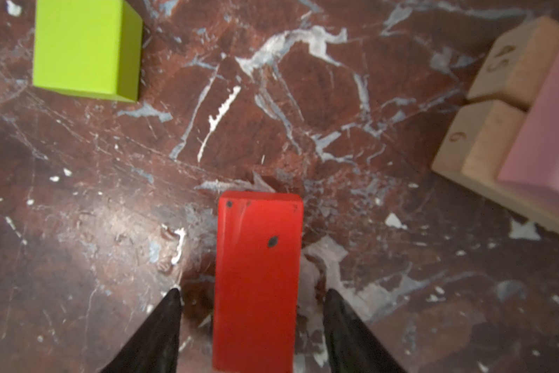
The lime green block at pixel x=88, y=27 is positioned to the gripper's left.
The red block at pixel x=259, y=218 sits 36 millimeters from the gripper's fingertips.
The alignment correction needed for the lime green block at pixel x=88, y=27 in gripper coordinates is 53 millimeters left and 90 millimeters up.
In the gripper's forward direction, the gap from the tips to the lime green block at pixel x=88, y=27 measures 29 millimeters.
